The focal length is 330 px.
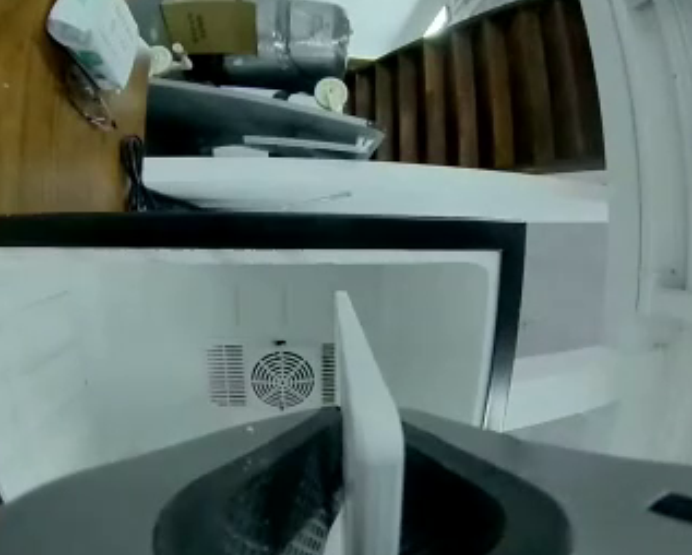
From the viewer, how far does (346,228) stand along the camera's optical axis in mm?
202

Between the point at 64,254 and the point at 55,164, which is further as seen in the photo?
the point at 55,164

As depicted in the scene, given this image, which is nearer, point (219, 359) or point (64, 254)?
point (64, 254)

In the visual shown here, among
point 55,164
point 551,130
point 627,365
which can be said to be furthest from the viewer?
point 551,130

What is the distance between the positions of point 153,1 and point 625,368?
119.31 inches

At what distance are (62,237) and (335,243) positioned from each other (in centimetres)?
18.1

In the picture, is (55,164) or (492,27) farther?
(492,27)

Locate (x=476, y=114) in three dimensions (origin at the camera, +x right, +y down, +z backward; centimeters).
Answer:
(101.6, -124.3, -226.3)

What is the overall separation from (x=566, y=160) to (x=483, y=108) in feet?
2.499

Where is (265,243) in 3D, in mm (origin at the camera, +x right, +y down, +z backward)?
(-49, -20, -197)

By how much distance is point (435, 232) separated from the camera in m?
0.212

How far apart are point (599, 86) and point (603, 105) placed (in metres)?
0.125

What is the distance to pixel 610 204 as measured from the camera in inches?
58.26

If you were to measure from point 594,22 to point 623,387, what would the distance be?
80.20 inches

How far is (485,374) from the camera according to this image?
0.237m

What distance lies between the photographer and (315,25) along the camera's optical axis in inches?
73.64

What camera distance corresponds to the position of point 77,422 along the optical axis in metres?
0.333

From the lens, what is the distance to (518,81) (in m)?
1.986

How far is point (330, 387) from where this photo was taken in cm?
45.1

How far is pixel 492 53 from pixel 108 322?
2.735 meters

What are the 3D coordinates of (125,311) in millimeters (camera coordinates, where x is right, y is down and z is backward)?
(-287, 48, -384)

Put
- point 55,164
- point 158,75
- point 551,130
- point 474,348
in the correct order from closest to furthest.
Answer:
1. point 474,348
2. point 55,164
3. point 158,75
4. point 551,130

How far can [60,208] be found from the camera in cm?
36.4
